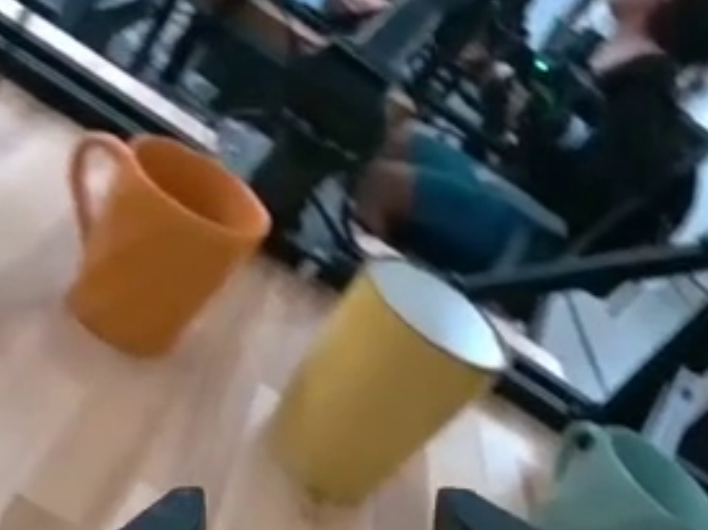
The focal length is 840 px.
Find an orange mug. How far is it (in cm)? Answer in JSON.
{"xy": [178, 222], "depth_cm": 42.7}
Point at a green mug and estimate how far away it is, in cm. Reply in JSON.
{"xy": [629, 508], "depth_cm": 48.3}
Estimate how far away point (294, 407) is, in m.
0.479
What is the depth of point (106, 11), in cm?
195.7
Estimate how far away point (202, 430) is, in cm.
46.6
